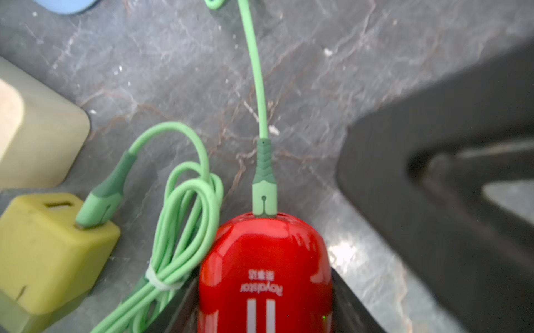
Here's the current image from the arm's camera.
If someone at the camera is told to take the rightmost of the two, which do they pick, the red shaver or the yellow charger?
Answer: the red shaver
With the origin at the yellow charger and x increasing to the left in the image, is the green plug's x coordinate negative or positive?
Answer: negative
